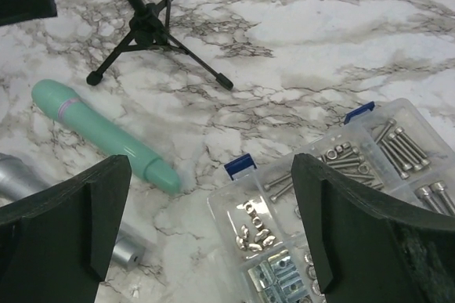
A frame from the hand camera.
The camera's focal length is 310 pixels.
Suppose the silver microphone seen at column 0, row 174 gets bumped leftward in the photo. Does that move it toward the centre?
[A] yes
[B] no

B

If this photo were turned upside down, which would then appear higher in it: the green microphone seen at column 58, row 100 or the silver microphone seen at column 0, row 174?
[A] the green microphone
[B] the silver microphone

B

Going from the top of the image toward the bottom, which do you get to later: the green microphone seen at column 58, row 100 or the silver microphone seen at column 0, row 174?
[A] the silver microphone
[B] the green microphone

A

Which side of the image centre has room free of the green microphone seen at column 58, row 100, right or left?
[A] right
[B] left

A

